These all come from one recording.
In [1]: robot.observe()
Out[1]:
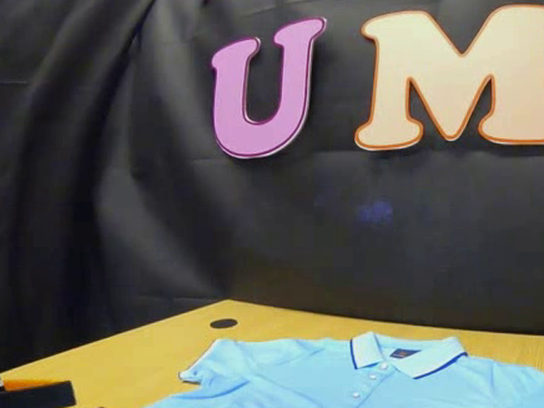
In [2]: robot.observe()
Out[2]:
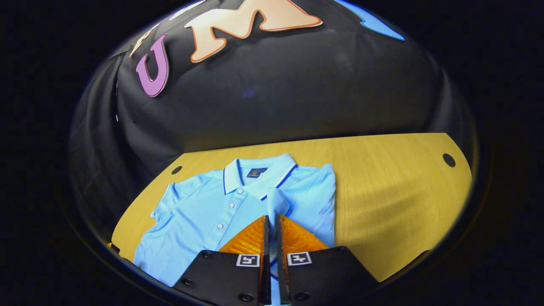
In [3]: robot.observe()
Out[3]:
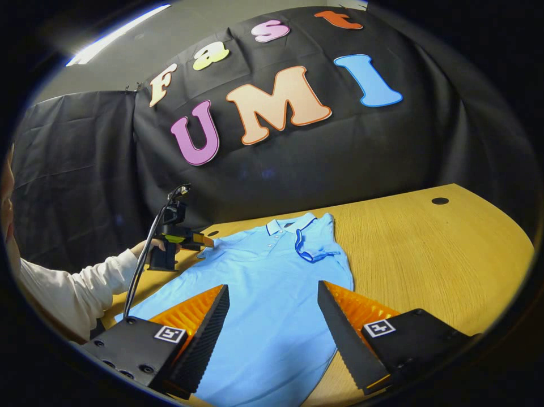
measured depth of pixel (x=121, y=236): 71.7 cm
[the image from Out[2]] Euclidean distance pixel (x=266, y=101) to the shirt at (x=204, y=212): 31.0 cm
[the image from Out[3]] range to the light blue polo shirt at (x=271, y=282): 29.6 cm
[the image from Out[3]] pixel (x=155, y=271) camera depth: 43.9 cm
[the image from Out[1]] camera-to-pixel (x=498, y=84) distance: 53.7 cm
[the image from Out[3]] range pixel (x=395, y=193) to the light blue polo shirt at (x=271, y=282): 55.3 cm
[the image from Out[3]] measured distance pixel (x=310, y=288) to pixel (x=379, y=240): 18.2 cm
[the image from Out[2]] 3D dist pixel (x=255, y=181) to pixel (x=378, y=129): 34.8 cm
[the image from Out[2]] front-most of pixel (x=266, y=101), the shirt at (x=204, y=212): the shirt at (x=204, y=212)
